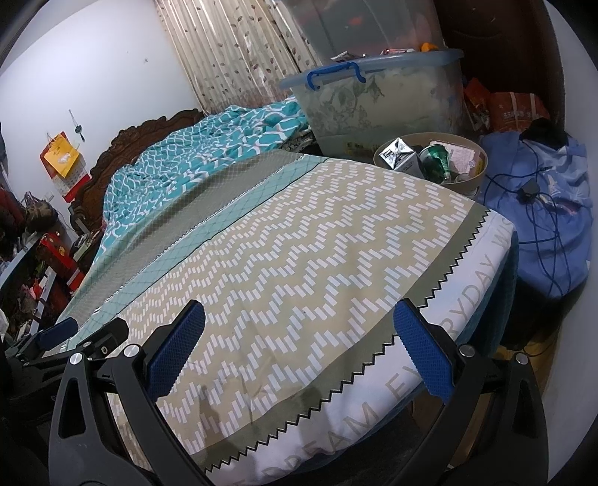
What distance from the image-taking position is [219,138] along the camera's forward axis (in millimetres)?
1296

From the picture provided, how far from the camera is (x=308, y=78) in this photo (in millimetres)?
451

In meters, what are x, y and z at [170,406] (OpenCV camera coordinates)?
(-0.118, 0.153, 0.148)

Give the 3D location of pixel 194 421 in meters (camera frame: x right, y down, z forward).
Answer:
(-0.087, 0.151, 0.134)

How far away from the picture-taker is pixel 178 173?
102.1cm

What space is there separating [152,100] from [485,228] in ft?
8.824

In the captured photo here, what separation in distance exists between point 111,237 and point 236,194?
2.439 feet

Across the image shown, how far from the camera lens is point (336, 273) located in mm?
206

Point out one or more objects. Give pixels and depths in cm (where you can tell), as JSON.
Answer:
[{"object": "round beige bin", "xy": [475, 179], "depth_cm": 24.9}, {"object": "green wrapper", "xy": [437, 160], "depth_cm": 28.5}, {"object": "silver carton", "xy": [398, 153], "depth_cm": 29.4}, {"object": "clear storage tub", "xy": [373, 97]}]

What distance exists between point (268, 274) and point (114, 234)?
946 millimetres

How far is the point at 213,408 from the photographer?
0.142m

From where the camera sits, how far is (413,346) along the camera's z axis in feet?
0.279

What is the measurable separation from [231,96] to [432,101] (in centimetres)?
182.4

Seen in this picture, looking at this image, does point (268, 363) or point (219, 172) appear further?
point (219, 172)

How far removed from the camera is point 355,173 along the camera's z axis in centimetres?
32.2

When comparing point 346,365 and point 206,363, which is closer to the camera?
point 346,365

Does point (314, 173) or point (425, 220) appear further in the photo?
point (314, 173)

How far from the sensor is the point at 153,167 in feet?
5.182
